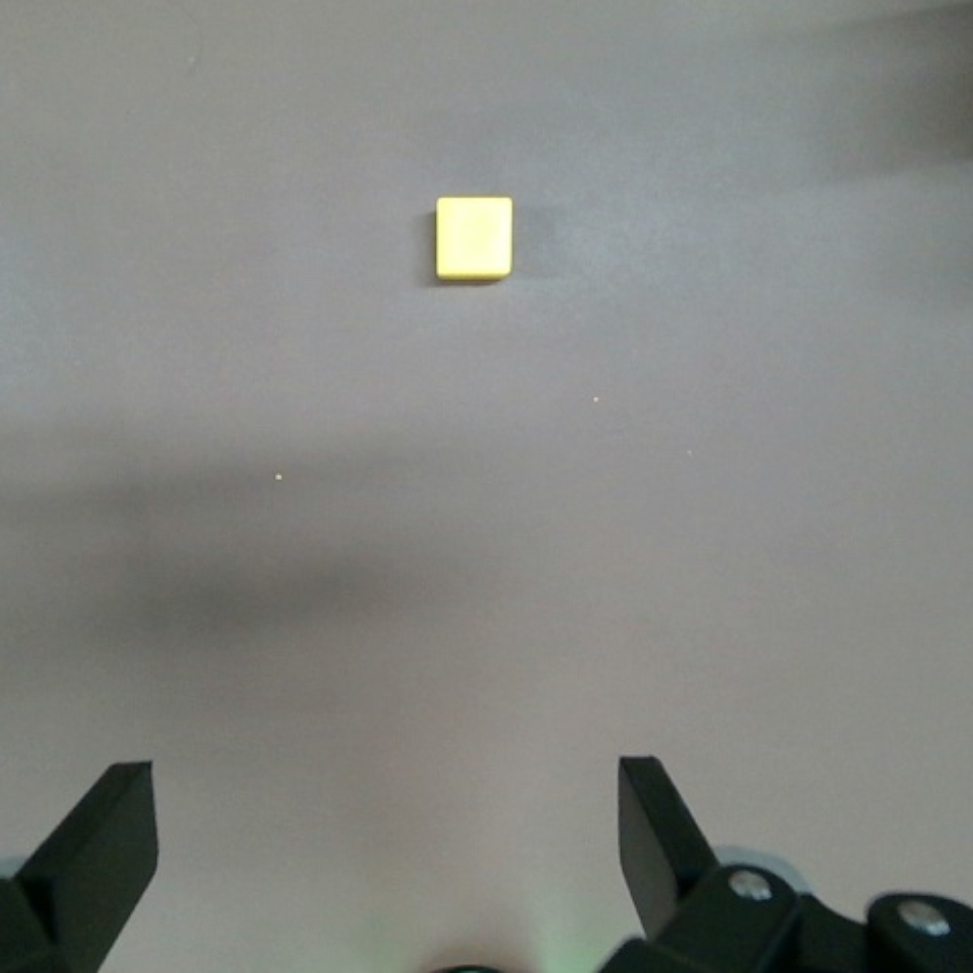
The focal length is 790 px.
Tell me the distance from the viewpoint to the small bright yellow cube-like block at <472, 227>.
52.1 cm
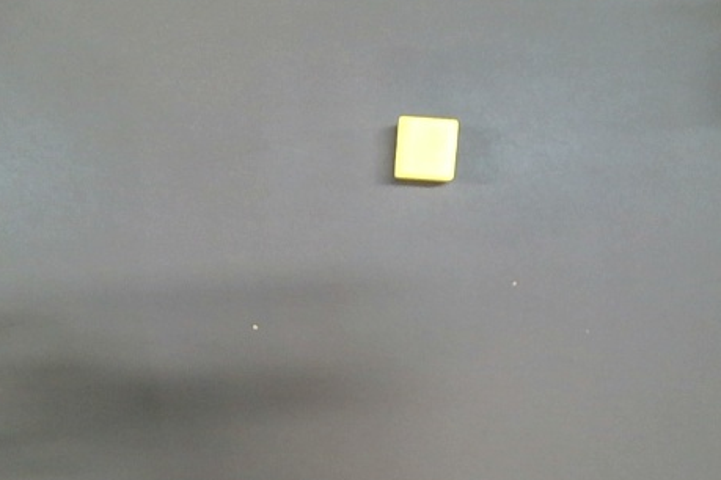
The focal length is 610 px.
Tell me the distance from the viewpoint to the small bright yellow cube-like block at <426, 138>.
49.7 cm
